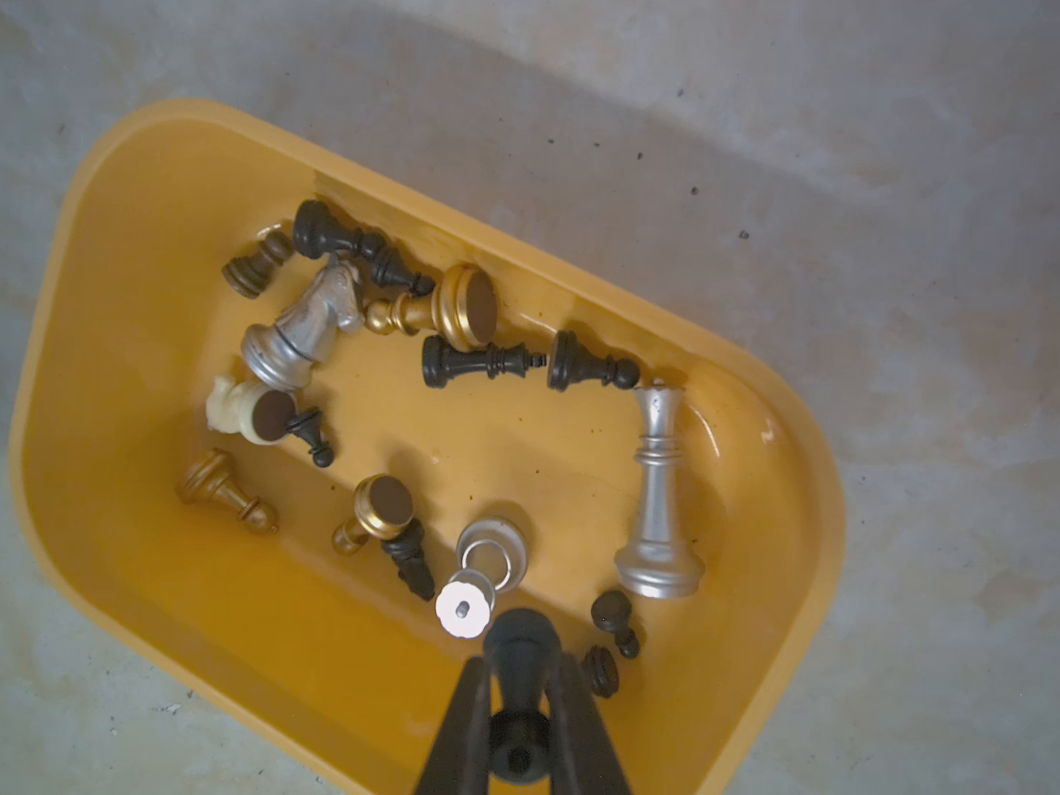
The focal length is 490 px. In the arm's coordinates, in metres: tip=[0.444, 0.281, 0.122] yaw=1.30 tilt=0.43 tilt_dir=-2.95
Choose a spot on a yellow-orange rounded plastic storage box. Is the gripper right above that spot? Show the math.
Yellow-orange rounded plastic storage box: pixel (120, 378)
Going straight down, the gripper lands at: (527, 655)
Offset right in the image ≈ -0.168 m
Offset up in the image ≈ 0.042 m
Image right, in the arm's axes = (cos(yaw), sin(yaw)) = (cos(1.30), sin(1.30)) = (0.267, 0.964)
Image up, in the arm's axes = (-sin(yaw), cos(yaw)) = (-0.964, 0.267)
Move = offset right * image right + offset up * image up = -0.168 * (0.267, 0.964) + 0.042 * (-0.964, 0.267) = (-0.085, -0.151) m
Target = tip + move = (0.444, 0.281) + (-0.085, -0.151) = (0.359, 0.130) m
Length of the move = sqrt((-0.085)^2 + (-0.151)^2) = 0.173 m
Lined up (within 0.02 m)? 0.173 >= 0.02, so no
